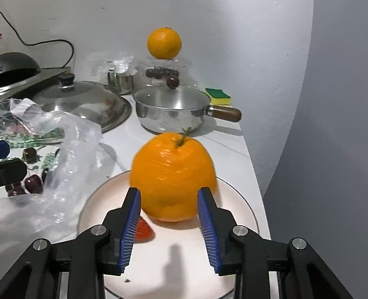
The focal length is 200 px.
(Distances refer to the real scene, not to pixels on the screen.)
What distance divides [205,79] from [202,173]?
539mm

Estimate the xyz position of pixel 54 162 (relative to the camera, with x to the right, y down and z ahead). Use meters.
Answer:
(-0.160, 0.018, 0.210)

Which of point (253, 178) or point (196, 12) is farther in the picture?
point (196, 12)

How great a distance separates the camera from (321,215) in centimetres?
31.9

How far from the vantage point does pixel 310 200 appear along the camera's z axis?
1.202 ft

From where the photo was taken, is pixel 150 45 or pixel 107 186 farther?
pixel 150 45

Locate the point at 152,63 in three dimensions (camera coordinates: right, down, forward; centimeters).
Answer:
(-8.2, -23.4, 51.1)

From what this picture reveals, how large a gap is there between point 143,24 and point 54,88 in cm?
36.2

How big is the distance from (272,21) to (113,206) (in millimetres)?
688

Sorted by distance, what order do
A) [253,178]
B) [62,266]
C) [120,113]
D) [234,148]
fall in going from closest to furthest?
[62,266] < [253,178] < [234,148] < [120,113]

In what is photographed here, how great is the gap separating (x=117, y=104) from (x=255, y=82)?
18.38 inches

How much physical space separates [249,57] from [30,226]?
27.88 inches

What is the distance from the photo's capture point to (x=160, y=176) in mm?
177

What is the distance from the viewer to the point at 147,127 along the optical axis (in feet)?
1.322

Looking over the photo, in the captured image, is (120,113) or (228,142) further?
(120,113)

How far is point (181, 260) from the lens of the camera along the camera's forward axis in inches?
7.05

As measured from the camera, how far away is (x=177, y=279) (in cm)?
16.1

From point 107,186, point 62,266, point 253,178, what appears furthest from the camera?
point 253,178

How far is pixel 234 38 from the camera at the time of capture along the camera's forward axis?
1.876ft

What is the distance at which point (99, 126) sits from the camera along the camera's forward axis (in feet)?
0.955

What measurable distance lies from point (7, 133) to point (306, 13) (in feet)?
3.079

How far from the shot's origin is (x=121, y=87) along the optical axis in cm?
58.5

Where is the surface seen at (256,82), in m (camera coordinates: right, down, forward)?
(0.254, -0.231, 0.639)
